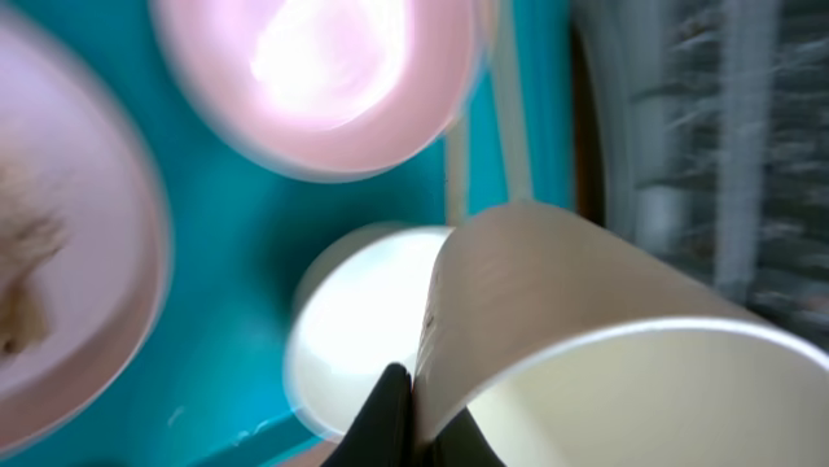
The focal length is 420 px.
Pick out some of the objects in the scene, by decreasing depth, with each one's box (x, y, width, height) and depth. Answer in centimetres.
white cup: [285, 224, 166, 216]; 23.3 cm
gray dish rack: [573, 0, 256, 350]; 20.4 cm
pink bowl: [154, 0, 327, 182]; 19.0 cm
pink plate: [0, 6, 168, 445]; 17.8 cm

